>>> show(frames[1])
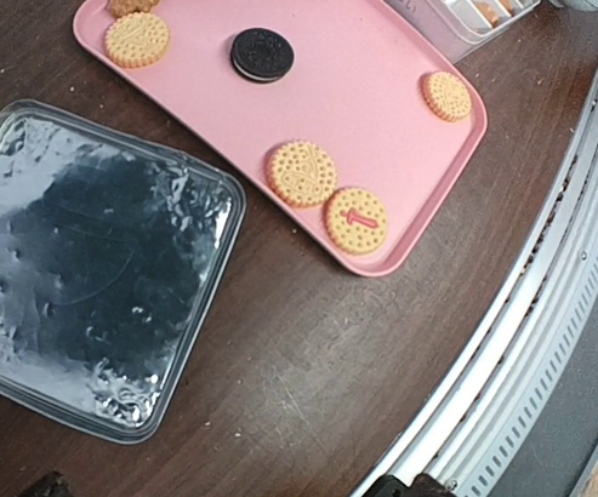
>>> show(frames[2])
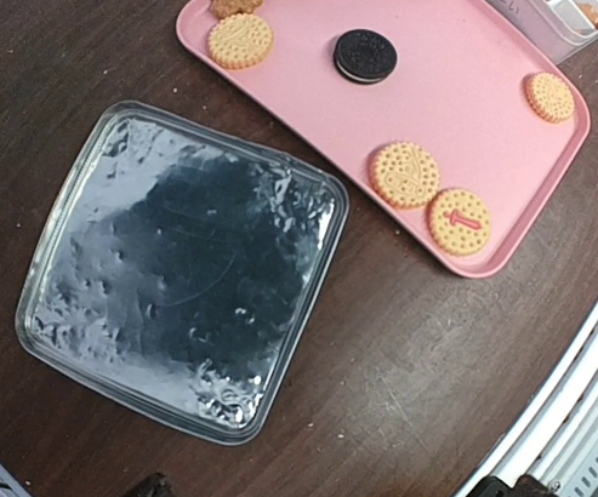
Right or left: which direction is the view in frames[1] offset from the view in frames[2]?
Right
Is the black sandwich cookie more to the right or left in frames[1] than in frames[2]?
Left
